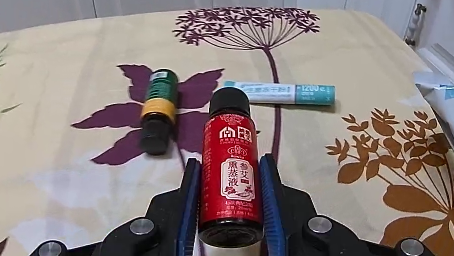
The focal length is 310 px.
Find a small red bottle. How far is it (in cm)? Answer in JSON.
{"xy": [229, 222], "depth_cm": 9.4}
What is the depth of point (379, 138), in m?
0.206
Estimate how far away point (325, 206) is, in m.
0.167
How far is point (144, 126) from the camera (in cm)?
19.3
